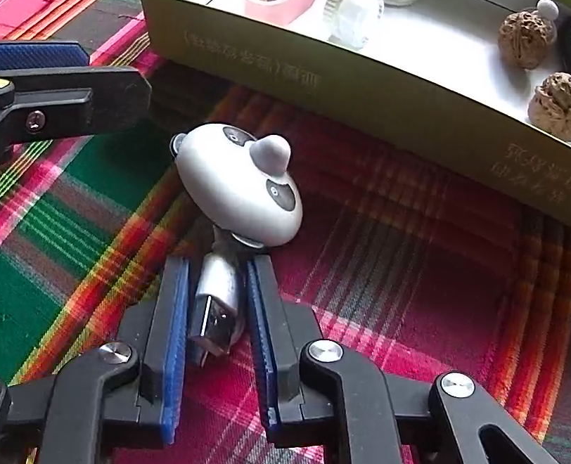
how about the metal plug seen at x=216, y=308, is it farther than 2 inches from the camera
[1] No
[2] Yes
2
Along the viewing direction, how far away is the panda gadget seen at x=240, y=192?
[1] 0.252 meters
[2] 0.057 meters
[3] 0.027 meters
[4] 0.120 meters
4
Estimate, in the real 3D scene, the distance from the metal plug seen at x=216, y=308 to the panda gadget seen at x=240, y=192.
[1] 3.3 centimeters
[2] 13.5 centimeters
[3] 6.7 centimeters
1
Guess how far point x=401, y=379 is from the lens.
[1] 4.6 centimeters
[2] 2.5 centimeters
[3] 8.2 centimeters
3
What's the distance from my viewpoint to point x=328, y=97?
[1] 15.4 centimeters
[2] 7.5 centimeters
1
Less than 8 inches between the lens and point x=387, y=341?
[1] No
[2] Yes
2
